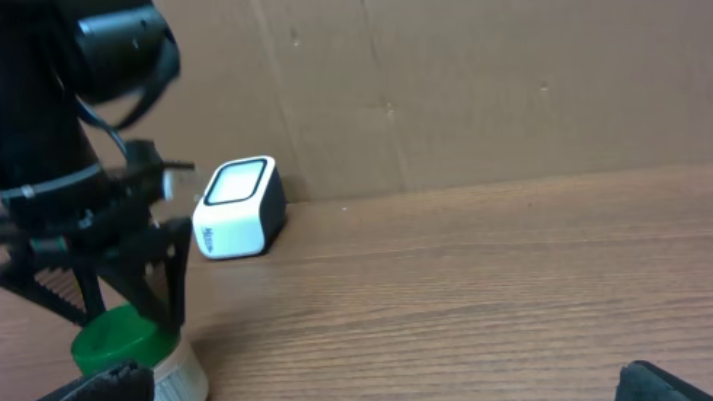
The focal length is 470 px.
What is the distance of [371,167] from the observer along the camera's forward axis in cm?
66.0

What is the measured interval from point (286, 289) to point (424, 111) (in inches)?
11.13

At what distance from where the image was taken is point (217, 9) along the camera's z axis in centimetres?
62.7

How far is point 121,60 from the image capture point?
0.302 meters

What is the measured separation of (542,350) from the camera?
0.330m

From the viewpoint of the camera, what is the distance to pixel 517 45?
53.5 centimetres

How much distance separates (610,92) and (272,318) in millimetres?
450

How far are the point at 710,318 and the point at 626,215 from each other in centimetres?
16.5

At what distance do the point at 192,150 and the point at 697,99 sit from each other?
2.224 feet

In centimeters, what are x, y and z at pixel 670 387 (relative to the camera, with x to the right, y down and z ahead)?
(5.3, 3.1, 7.4)

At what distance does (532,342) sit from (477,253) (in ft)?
0.457

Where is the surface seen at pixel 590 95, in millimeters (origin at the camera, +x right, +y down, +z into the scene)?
(275, -124, 533)

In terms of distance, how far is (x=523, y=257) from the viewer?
441 millimetres

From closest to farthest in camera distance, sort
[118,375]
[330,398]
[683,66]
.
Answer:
1. [118,375]
2. [330,398]
3. [683,66]

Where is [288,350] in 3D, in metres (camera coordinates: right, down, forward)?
(-0.057, 0.129, 0.406)

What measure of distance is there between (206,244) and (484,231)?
0.332 m

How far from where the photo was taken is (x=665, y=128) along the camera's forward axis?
52.4cm

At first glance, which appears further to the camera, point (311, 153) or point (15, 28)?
point (311, 153)

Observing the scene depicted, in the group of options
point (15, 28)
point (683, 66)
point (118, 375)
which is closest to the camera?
point (118, 375)

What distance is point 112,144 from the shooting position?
0.750 m

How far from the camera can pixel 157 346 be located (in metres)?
0.330

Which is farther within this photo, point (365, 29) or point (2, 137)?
point (365, 29)

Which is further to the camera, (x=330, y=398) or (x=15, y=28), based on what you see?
(x=330, y=398)
